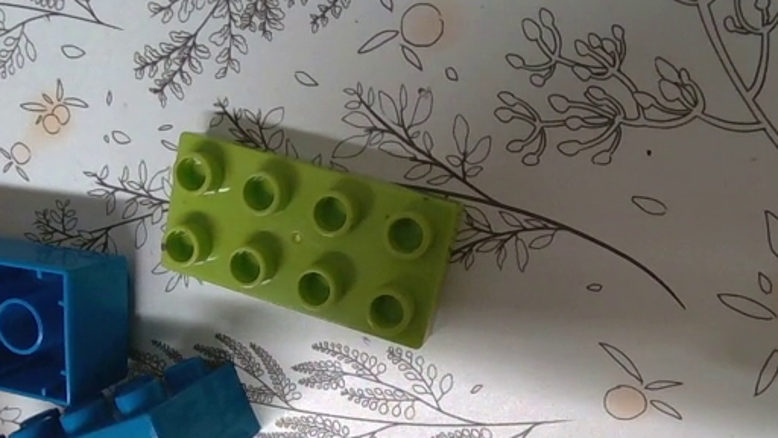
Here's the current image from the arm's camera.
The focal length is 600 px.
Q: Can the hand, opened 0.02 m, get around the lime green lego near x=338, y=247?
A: No
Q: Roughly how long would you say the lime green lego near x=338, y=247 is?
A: About 0.06 m
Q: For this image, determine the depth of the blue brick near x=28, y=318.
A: About 0.14 m
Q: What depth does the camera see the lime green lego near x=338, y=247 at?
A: About 0.12 m
